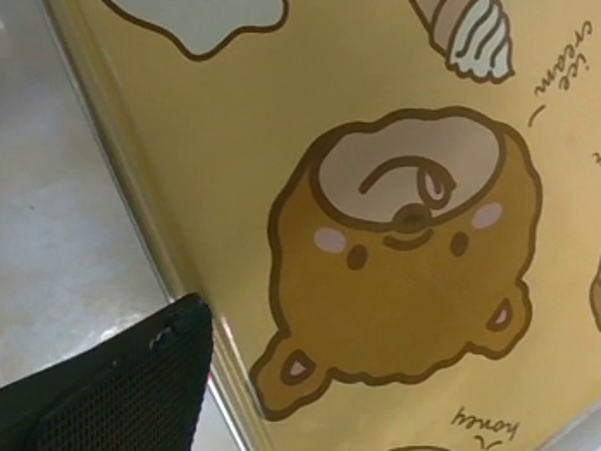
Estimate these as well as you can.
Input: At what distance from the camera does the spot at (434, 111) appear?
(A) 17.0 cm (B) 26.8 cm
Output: A
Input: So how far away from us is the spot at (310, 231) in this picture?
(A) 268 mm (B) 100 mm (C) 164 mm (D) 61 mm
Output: C
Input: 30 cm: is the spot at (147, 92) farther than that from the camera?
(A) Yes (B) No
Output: B
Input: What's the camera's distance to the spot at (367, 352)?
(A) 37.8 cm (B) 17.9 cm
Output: B
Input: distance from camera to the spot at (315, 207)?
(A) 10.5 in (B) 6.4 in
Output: B
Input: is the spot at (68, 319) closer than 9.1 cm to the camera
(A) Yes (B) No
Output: B
